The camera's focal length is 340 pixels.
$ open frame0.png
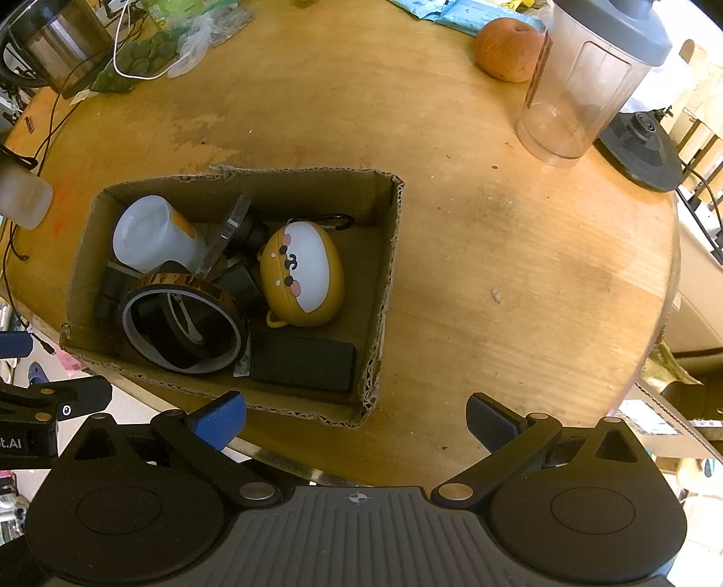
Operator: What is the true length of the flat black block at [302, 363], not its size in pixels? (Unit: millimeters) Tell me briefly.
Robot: Maybe 71 millimetres.
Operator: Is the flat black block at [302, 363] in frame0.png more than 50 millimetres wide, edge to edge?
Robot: no
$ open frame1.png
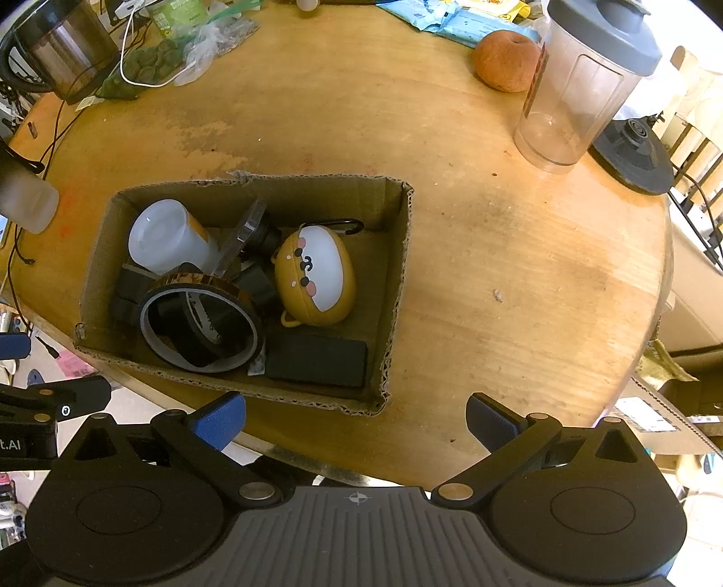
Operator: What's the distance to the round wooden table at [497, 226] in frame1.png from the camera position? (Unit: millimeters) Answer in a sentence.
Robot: It's about 261 millimetres away.
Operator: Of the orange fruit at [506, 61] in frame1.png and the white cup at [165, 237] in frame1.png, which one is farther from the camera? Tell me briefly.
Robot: Probably the orange fruit.
